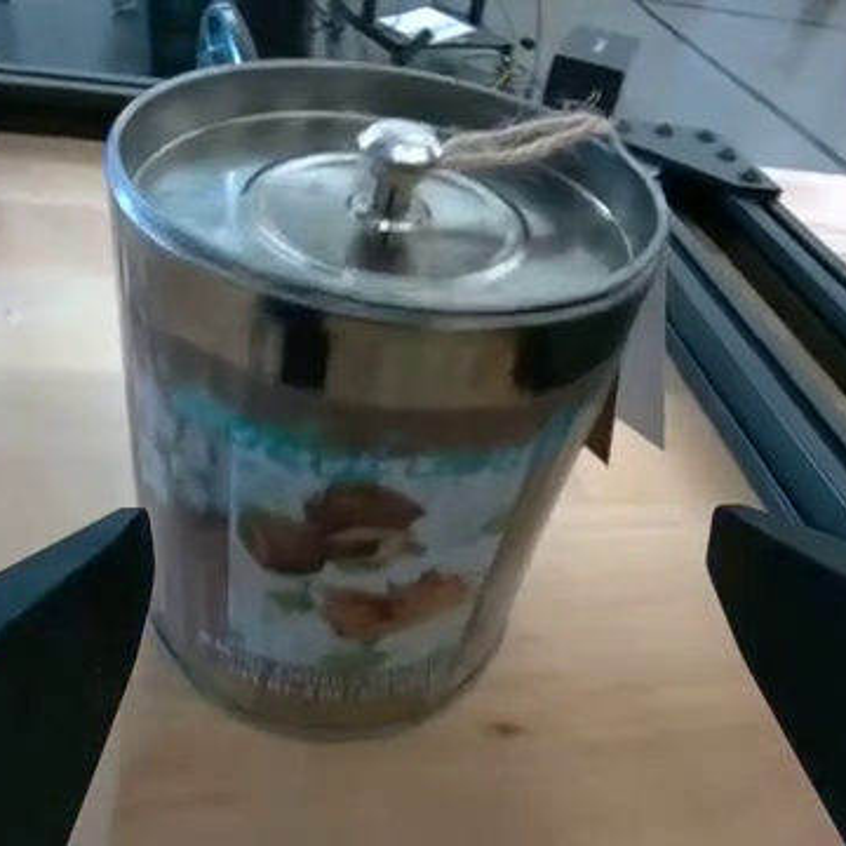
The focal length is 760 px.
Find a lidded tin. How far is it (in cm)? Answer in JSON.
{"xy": [386, 386], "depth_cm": 8.5}
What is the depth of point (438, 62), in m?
2.829
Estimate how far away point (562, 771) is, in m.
0.135
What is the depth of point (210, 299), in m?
0.084
